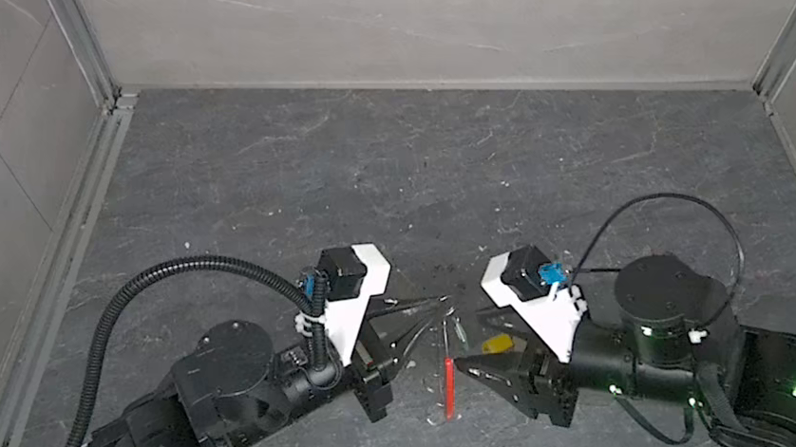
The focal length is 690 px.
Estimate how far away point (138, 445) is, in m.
0.50
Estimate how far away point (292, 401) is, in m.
0.54
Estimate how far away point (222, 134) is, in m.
1.17
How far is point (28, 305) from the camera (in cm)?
102.2
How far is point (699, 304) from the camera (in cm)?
45.3
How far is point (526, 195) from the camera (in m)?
1.09
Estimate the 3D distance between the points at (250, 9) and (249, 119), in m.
0.19
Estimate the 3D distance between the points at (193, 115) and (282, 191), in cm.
23.5
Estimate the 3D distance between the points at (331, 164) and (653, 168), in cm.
52.0
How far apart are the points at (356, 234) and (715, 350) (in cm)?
64.6
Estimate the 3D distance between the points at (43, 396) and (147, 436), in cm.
48.7
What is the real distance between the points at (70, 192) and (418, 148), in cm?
58.5
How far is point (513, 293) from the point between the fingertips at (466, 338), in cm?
11.5
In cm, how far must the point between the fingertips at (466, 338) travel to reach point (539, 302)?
12.7
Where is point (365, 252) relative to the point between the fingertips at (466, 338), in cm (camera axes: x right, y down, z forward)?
-8.6, -9.1, -9.2
